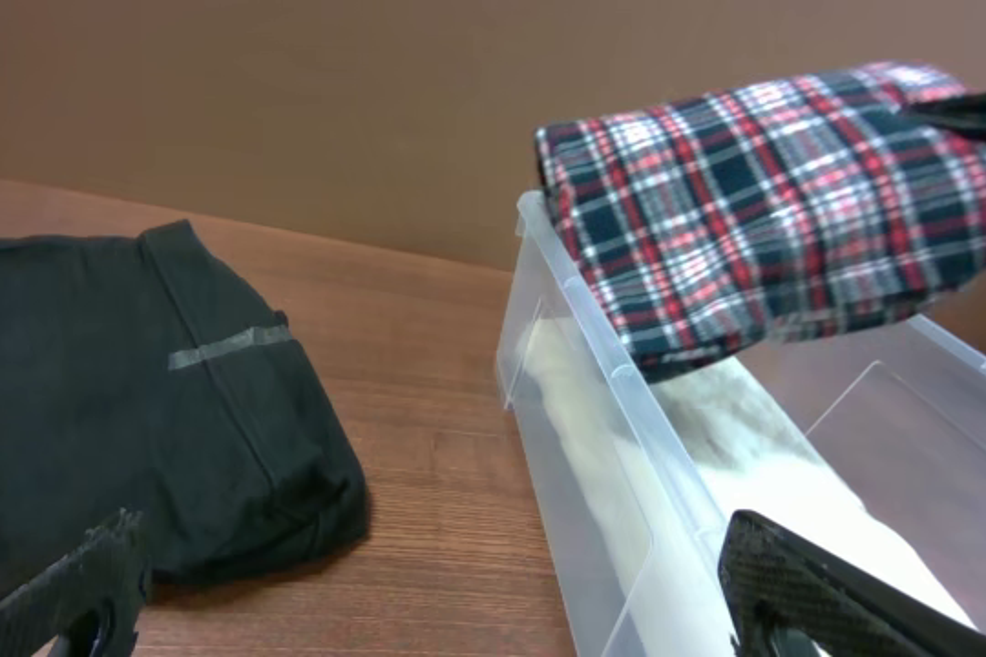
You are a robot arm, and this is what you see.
Prompt: How far to the side of the end effector does the black garment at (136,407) lie?
a. right: 14.7 cm
b. left: 14.7 cm
Response: b

Prompt: Tell me the sideways offset of the plaid cloth at (769,208) relative to the end effector.
a. right: 16.7 cm
b. left: 16.7 cm
Response: a

Prompt: The container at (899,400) — left of the gripper or not?
a. No
b. Yes
Response: a

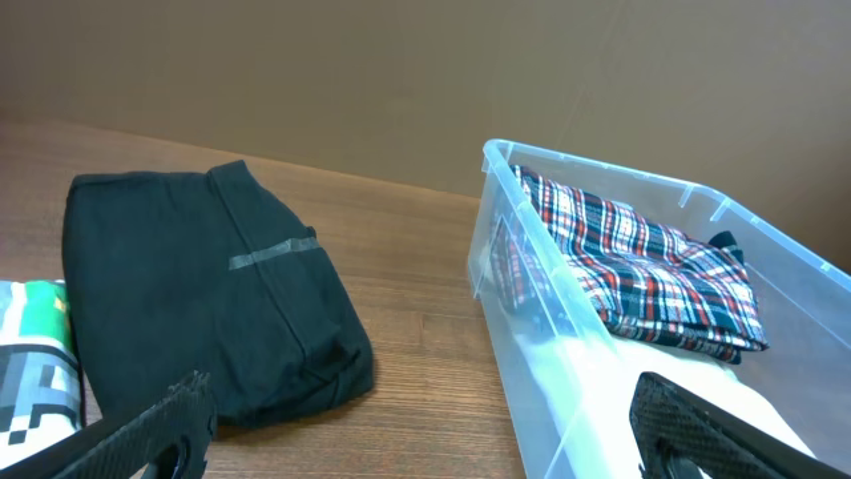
Prompt: How far to the side of the end effector does the printed cloth at (40,377) lie?
a. right: 20.4 cm
b. left: 20.4 cm
Response: b

Prompt: Tell me the sideways offset of the container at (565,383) relative to the end effector.
a. right: 7.4 cm
b. left: 7.4 cm
Response: a

Prompt: The plaid cloth at (666,285) — left of the gripper or not?
a. Yes
b. No
Response: b

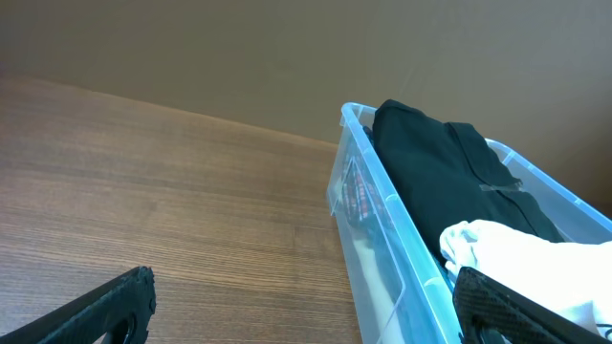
Prompt: How far to the side of the end effector does the container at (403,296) lie?
a. left: 6.6 cm
b. right: 6.6 cm
Response: b

Prompt: Tell me the sideways offset of the black garment at (457,186) relative to the end effector.
a. left: 16.2 cm
b. right: 16.2 cm
Response: b

